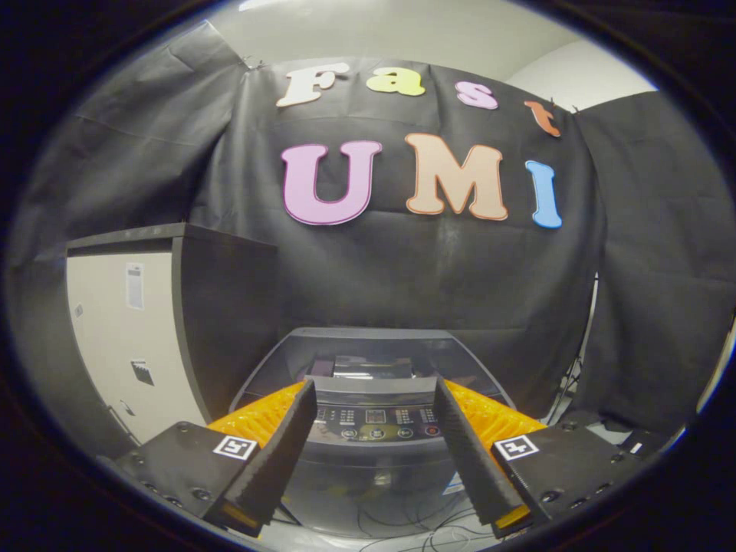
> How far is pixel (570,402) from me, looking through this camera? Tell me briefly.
Roughly 70.0cm from the viewpoint.
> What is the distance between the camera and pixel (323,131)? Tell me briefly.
64.9cm, roughly.
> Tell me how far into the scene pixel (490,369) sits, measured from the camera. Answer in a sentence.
It's about 66.6cm away.
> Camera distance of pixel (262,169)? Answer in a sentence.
The depth is 67.3cm.
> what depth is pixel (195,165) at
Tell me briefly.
Depth: 61.6cm.
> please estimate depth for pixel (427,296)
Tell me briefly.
Close to 66.2cm.
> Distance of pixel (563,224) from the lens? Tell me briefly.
63.8cm or so.
